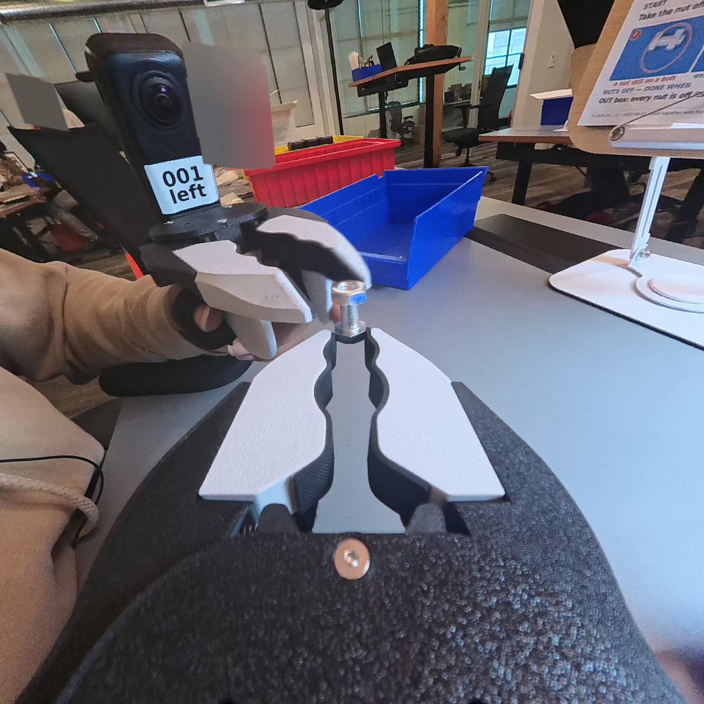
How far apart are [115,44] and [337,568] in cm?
22.3

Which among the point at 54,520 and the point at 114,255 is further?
the point at 114,255

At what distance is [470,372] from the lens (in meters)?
0.289

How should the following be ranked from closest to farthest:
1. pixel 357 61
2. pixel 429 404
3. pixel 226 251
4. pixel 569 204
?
pixel 429 404, pixel 226 251, pixel 569 204, pixel 357 61

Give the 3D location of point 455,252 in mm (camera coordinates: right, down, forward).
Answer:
(177, -171, 506)

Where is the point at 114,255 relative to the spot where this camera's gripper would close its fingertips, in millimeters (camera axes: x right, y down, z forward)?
(-2819, -1144, 3363)

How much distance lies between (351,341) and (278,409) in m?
0.054

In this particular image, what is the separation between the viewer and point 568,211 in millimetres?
1878

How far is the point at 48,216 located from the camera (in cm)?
337.8

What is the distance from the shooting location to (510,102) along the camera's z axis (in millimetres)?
4870

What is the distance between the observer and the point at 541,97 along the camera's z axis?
173.6 cm

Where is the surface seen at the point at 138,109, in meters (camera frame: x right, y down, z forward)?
(-0.109, -0.123, 0.150)

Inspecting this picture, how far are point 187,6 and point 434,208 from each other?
7624 millimetres

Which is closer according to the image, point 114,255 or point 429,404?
point 429,404

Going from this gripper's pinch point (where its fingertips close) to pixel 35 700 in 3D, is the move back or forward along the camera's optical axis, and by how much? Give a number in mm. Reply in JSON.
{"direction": "back", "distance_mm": 105}

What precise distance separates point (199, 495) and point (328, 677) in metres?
0.040

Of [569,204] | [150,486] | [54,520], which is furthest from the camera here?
[569,204]

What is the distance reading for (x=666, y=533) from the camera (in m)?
0.171

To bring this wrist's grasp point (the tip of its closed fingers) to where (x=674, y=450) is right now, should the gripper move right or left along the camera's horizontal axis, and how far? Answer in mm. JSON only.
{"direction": "right", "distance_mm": 226}

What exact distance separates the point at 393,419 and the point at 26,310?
0.381m

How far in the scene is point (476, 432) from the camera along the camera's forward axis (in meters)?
0.078

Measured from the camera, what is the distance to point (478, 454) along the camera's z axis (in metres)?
0.072

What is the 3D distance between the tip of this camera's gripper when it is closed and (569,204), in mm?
2404

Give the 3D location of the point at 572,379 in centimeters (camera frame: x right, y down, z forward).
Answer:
(19.8, 2.5, 26.5)

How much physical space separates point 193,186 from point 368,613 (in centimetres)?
23.2

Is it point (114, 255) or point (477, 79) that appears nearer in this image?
point (114, 255)

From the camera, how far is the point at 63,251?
12.067 feet
